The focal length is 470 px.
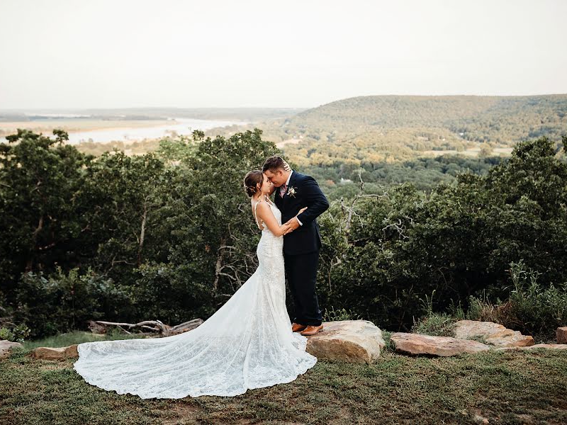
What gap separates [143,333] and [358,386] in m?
7.14

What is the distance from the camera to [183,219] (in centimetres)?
1453

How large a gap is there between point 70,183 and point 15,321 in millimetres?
5544

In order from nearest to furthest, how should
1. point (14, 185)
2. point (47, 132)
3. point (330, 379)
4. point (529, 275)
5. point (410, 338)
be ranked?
1. point (330, 379)
2. point (410, 338)
3. point (529, 275)
4. point (14, 185)
5. point (47, 132)

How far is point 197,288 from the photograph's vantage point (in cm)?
1350

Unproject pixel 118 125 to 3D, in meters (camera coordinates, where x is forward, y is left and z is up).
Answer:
(49.75, 17.51, 9.22)

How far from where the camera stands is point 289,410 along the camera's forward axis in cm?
422

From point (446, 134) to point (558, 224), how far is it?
112 feet

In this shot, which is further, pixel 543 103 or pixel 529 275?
pixel 543 103

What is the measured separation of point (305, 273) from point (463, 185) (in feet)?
32.1

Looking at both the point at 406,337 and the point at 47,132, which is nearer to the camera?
the point at 406,337

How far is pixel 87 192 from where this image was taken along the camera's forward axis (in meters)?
16.5

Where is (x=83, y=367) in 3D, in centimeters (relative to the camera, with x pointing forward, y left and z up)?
(528, 226, -176)

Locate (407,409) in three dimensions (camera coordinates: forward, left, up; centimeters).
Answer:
(417, -109, -173)

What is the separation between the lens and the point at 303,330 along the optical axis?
597 cm

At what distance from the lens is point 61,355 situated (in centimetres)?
582

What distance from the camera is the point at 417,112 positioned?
2115 inches

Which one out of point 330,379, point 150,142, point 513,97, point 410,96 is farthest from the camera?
point 410,96

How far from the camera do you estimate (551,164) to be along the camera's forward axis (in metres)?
13.3

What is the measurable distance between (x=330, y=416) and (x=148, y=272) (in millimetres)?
10781

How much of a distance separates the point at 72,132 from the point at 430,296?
124 ft

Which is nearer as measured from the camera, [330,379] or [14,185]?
[330,379]

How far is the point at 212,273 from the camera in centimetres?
1385
